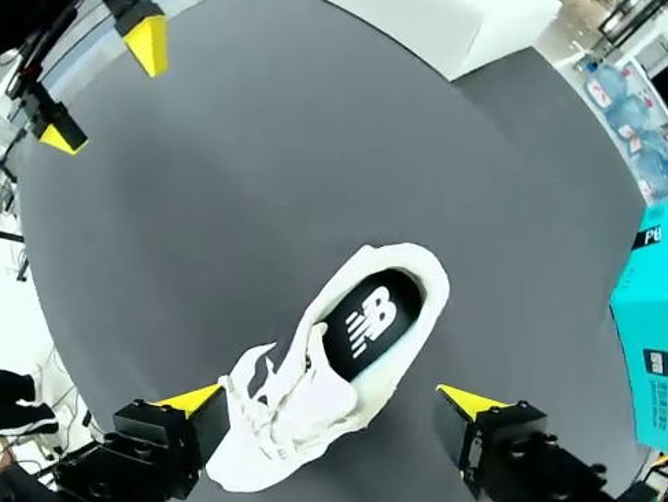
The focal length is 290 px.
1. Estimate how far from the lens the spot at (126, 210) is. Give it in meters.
Approximately 0.291 metres.
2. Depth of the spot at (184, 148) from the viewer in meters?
Approximately 0.304 metres.
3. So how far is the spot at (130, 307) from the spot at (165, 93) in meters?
Approximately 0.301 metres.
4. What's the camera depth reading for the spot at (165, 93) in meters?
Approximately 0.323 metres.
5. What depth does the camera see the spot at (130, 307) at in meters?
Approximately 0.270 metres.
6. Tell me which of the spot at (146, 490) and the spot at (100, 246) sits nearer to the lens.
The spot at (146, 490).
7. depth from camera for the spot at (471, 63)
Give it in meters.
Approximately 0.305 metres.
